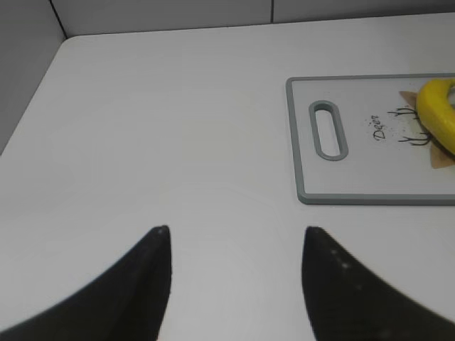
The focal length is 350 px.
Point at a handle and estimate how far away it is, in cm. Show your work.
Location: (328, 106)
Opposite edges: (313, 134), (342, 127)
Size in the image = √((342 − 313)² + (134 − 127)²) = 30 px
True size ≈ 4.0 cm
Distance = focal length × true size ÷ size in the image = 350 × 4.0 ÷ 30 = 46.7 cm
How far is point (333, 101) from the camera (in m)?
0.501
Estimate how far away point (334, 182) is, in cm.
41.0
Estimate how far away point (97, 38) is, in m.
0.662
